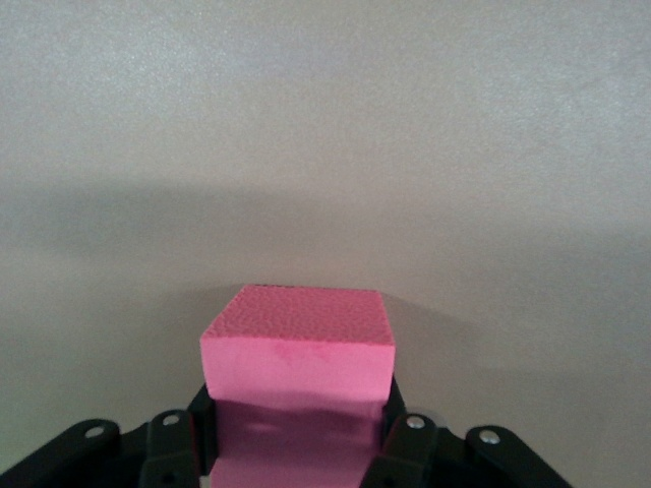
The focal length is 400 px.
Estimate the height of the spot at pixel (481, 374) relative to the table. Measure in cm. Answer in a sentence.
Its height is 0.0 cm.
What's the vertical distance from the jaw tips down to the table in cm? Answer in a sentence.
The tips are 2.2 cm up.
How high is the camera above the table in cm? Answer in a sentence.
The camera is at 16.6 cm.
